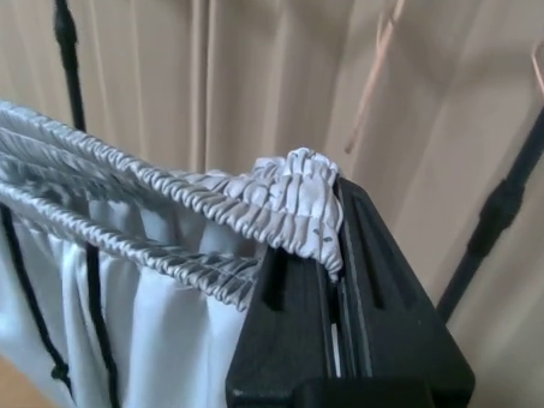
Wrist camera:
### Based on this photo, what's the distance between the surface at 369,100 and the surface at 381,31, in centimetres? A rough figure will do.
11

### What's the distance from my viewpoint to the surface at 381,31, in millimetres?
604

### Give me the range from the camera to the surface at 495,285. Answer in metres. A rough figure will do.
0.73

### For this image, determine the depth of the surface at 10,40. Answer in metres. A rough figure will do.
1.11

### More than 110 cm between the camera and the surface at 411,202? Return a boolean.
False

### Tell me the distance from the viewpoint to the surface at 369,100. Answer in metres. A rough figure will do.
0.66

